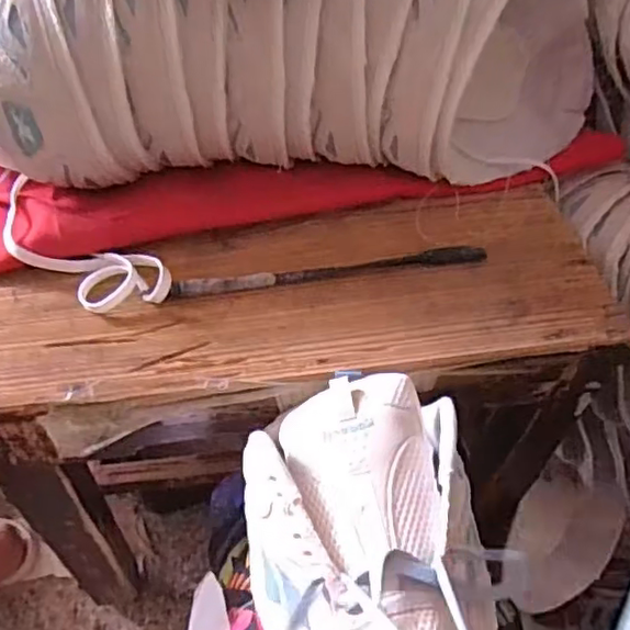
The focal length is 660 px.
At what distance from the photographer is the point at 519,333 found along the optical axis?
1.416 feet

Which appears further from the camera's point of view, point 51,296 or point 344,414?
point 51,296

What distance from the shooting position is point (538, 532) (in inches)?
29.20

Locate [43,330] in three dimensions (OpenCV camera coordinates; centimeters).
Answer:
(-17.1, 1.0, 41.7)

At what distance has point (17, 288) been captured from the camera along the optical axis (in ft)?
1.428

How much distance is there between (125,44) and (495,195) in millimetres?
283

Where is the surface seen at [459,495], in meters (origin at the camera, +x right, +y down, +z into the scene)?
(0.080, 0.100, 0.368)

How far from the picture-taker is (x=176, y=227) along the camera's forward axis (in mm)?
467

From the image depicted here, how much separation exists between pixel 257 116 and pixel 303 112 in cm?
3.1

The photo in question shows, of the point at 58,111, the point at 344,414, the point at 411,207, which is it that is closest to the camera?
the point at 344,414

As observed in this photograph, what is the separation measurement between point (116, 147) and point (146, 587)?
20.85 inches

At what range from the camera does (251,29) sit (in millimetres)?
414

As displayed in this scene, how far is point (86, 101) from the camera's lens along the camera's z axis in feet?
1.352

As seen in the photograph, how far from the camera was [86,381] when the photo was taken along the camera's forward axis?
39.7 cm

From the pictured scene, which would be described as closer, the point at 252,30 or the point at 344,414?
the point at 344,414

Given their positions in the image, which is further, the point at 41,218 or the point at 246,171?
the point at 246,171

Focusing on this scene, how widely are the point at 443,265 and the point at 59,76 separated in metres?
0.274

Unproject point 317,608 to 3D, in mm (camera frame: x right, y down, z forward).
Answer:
(1, 151, 341)

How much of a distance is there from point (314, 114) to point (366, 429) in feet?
0.714

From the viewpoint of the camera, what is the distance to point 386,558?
0.326 m

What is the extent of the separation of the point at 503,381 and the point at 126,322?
25.5cm

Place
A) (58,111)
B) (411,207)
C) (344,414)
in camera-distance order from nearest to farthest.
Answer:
(344,414)
(58,111)
(411,207)

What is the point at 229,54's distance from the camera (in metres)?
0.418
